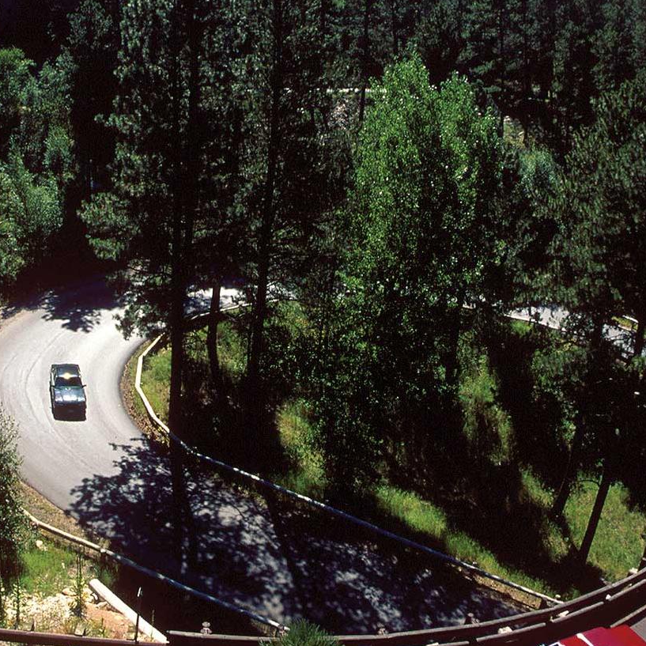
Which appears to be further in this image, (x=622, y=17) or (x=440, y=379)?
(x=622, y=17)

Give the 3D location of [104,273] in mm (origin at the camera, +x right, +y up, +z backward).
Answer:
(-12670, 2771, -51264)

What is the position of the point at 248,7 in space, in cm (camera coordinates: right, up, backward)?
(-254, 1085, -3113)

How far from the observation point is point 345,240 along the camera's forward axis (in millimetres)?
33494

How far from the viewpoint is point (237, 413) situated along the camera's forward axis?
115 ft

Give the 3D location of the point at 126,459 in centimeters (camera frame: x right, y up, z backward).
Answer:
(-728, -509, -3191)

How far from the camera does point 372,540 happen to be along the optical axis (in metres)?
28.6

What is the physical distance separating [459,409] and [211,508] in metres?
13.3

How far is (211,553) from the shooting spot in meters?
27.0

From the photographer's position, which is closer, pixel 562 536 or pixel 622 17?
pixel 562 536

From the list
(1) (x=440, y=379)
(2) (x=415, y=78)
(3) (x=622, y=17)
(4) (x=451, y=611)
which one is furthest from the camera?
(3) (x=622, y=17)

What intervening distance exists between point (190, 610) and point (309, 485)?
8189 mm

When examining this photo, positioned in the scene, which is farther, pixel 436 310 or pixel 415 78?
pixel 415 78

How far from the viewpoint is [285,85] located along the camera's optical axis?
103 ft

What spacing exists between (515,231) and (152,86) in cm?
1681

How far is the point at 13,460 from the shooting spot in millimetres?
24090

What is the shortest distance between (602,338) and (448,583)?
9753mm

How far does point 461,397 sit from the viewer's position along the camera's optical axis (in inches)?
1530

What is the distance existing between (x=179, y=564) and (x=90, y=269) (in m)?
28.7

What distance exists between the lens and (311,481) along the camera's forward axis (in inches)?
1236

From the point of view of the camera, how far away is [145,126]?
29.3m

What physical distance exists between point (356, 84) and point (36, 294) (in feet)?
67.1

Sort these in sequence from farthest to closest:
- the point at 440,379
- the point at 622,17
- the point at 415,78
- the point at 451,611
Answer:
1. the point at 622,17
2. the point at 415,78
3. the point at 440,379
4. the point at 451,611
